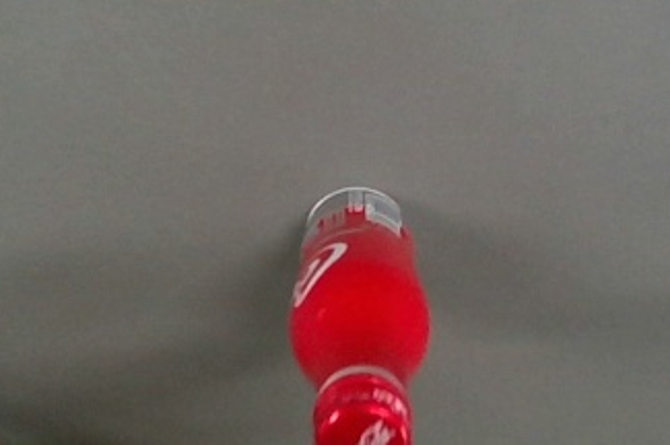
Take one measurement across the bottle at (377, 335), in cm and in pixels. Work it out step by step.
Real span: about 4.7 cm
Opposite edges: (291, 335), (427, 335)
Span in pixels = 427 - 291 = 136 px
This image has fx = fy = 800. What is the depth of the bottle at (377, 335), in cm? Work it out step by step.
Depth = focal length * real span / span in pixels = 800 * 4.7 / 136 = 27.6 cm
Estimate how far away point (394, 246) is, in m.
0.32
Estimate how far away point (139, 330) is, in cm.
39.8
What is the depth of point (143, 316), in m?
0.40
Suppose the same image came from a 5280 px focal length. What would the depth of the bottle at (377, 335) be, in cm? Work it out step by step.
Depth = focal length * real span / span in pixels = 5280 * 4.7 / 136 = 182.5 cm
